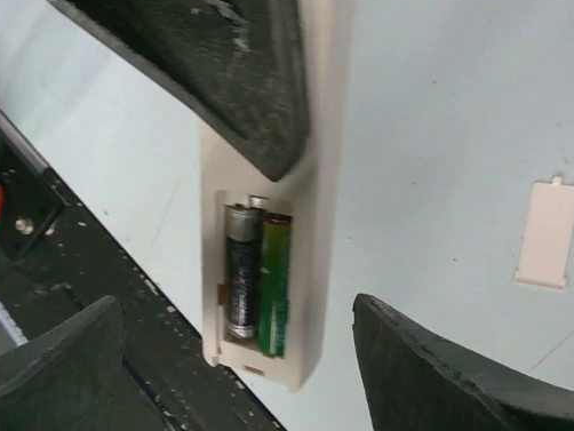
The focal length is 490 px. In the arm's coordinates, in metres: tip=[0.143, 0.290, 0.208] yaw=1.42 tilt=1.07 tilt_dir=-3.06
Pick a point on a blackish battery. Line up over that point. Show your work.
Blackish battery: pixel (244, 218)
Where the gripper would land: (237, 306)
Error right in the image ≈ 0.007 m
Error up in the image ≈ 0.024 m
Image right, in the arm's axes = (cos(yaw), sin(yaw)) = (cos(1.42), sin(1.42)) = (0.150, 0.989)
Image up, in the arm's axes = (-sin(yaw), cos(yaw)) = (-0.989, 0.150)
Move = error right * image right + error up * image up = 0.007 * (0.150, 0.989) + 0.024 * (-0.989, 0.150) = (-0.023, 0.011) m
Goal = tip + move = (0.143, 0.290) + (-0.023, 0.011) = (0.120, 0.301) m
Length of the move = sqrt((-0.023)^2 + 0.011^2) = 0.025 m
Lined up before moving (within 0.02 m)? 0.025 >= 0.02, so no
